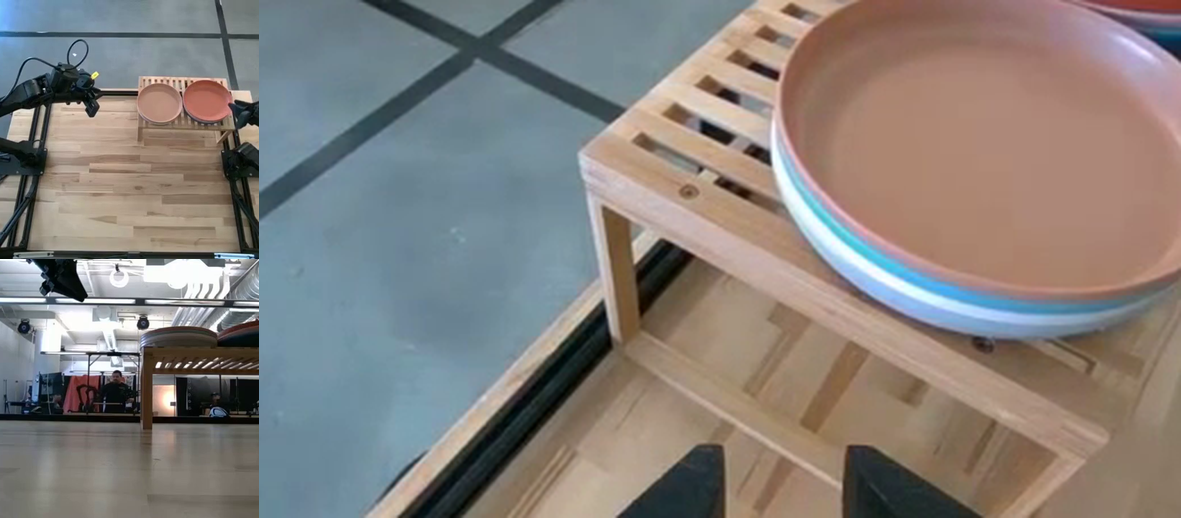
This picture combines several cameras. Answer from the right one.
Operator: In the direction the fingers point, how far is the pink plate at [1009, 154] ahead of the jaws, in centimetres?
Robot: 23.0 centimetres
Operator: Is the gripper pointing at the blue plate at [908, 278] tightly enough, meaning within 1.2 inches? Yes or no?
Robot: No
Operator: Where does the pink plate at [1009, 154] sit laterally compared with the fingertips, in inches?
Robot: Right by 4.4 inches
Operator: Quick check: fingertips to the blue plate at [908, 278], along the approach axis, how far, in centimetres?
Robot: 15.9 centimetres
